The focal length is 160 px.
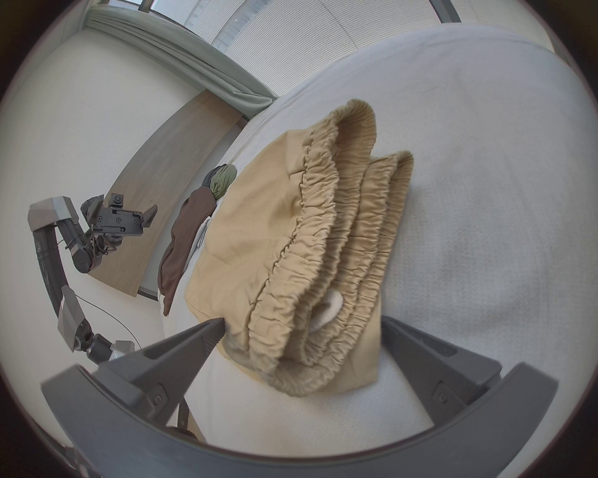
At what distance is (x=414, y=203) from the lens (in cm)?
8.4

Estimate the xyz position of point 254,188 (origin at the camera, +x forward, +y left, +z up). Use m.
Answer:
(0.165, 0.046, 0.055)

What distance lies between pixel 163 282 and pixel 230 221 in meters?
0.492

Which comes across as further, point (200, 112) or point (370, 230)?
point (200, 112)

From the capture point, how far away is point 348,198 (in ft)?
0.263

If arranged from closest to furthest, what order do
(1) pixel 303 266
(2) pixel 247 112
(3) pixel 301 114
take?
(1) pixel 303 266 → (3) pixel 301 114 → (2) pixel 247 112

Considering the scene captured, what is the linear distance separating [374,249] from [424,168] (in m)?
0.070

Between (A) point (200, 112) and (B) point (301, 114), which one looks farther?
(A) point (200, 112)

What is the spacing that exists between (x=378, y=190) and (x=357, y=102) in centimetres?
5.3

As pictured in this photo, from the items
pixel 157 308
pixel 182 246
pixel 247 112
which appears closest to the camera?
pixel 182 246

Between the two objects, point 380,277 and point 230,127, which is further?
point 230,127

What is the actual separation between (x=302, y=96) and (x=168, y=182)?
2.774ft

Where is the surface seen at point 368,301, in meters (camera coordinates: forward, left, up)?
(0.076, -0.036, -0.032)

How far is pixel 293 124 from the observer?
1.019ft

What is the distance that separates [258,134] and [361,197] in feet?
1.920

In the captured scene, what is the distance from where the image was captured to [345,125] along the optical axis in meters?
0.084

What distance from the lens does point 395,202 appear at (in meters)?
0.085

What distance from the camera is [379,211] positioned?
7.8cm

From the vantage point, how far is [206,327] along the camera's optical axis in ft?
0.236

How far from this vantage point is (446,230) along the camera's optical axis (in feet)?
0.216

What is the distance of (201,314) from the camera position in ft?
0.419

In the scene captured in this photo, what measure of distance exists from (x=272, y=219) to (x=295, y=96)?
69.6 centimetres

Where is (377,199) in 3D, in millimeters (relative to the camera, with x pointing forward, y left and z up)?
(78, -42, 21)
